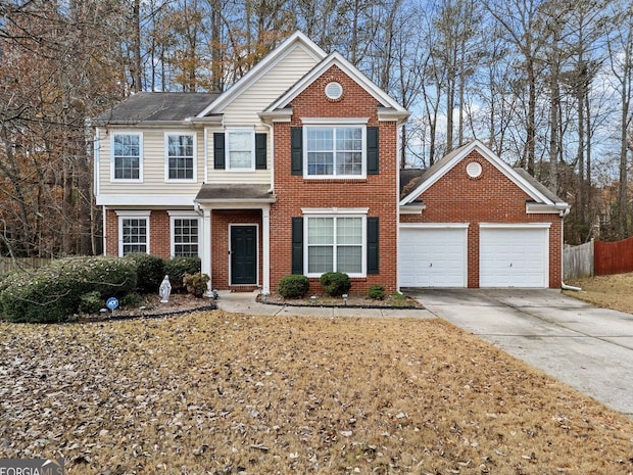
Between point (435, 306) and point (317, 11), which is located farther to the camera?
point (317, 11)

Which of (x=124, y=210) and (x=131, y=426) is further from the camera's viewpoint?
(x=124, y=210)

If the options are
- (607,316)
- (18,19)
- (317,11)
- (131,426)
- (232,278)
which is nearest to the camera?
(131,426)

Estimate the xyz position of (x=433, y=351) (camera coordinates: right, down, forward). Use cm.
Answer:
(198, 193, 671)

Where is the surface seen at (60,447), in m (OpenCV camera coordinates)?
(-2.39, 1.97, 3.72)

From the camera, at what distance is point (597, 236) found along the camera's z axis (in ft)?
87.2

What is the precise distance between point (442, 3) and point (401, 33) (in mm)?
2730

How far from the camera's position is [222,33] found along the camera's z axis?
22.7 m

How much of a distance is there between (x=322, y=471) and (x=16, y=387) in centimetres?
434

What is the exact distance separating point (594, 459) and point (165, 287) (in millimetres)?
10257

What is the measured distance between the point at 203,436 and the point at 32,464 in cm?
145

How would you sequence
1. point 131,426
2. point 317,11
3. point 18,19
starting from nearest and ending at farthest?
point 131,426 → point 18,19 → point 317,11

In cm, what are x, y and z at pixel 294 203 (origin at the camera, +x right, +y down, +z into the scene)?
(-67, -103, 1209)

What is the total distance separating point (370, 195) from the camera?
39.7 ft

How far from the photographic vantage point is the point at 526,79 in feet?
69.7

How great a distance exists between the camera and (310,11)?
22329mm

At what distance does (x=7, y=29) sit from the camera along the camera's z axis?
5429 mm

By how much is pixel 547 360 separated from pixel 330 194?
736 centimetres

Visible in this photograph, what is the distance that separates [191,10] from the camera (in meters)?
22.2

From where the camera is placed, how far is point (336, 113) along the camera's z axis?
39.4ft

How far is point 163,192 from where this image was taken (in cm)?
1376

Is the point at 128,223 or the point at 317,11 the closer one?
the point at 128,223

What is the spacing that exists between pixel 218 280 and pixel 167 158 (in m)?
4.63
